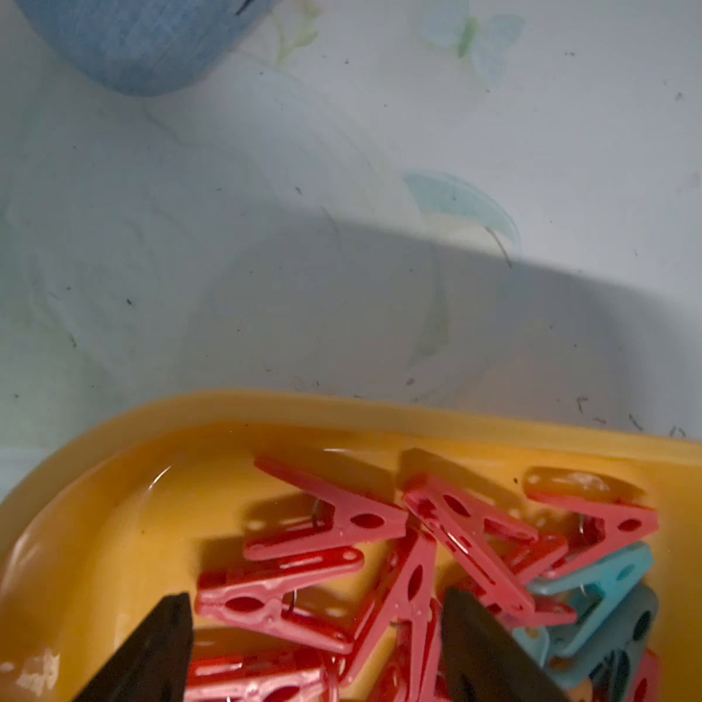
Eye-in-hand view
Prompt: Tell me the sideways offset of the shallow yellow-orange plastic tray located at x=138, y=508 relative to the end effector. Give it in centimeters.
Response: About 5.6 cm left, I think.

Prompt: Tell me the sideways offset of the red clothespin located at x=360, y=520 relative to the end effector. Give it in centimeters.
Response: About 1.5 cm right, I think.

Prompt: Tell me the sideways offset of the red peg located at x=399, y=598 relative to the end effector. Give it in centimeters.
Response: About 2.9 cm right, I think.

Prompt: The red peg located at x=399, y=598: how far in front of the fingers, along the direction the hand points in centimeters?
Response: Still 2.7 cm.

Prompt: how far up or down should you move the gripper, in its own frame, to line up on the red peg located at x=399, y=598 in centimeters?
Response: 3.9 cm down relative to the gripper axis.

Prompt: How far in the gripper's pointing direction does the shallow yellow-orange plastic tray lie beyond the fingertips in centimeters?
Response: Looks like 3.0 cm.

Prompt: What's the along-axis gap between the gripper tips and the red clothespin located at x=360, y=520 in centimeters?
Response: Around 3.8 cm to go.

